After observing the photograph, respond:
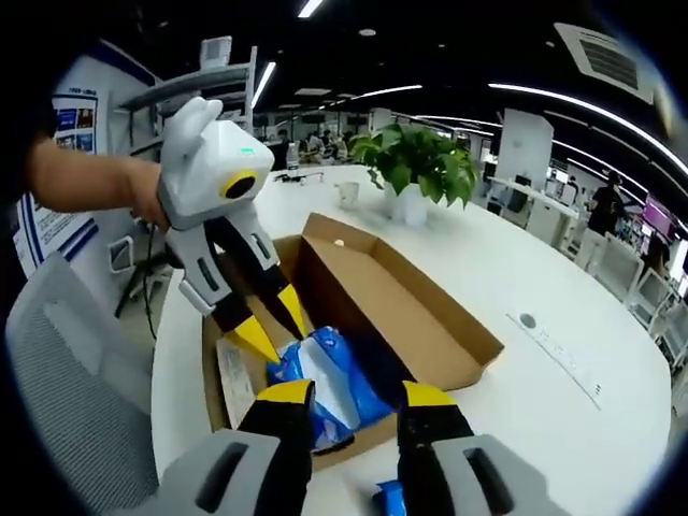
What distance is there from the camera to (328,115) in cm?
529.0

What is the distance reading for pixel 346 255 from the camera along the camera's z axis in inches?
14.17

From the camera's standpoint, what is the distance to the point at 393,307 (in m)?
0.264

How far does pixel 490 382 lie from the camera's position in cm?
23.5

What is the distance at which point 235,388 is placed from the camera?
15.7 centimetres

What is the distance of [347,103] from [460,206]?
629.3 cm

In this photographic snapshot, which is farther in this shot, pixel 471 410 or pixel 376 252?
pixel 376 252

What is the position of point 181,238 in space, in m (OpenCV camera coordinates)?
(-0.121, -0.027, 0.123)

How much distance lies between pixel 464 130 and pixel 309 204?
6477 mm

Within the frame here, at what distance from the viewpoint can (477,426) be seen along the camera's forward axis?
0.188 metres

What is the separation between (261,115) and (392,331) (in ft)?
22.845

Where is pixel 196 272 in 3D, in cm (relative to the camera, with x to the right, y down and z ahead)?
(-10.8, -0.3, 12.9)

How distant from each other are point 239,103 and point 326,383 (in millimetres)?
3897

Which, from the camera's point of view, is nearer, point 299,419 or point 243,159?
point 299,419

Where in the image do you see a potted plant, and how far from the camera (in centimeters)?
[417, 172], 51.5 centimeters

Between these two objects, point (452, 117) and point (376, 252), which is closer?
point (376, 252)

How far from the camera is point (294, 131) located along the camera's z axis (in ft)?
17.435

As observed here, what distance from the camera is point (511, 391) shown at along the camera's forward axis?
0.717 feet
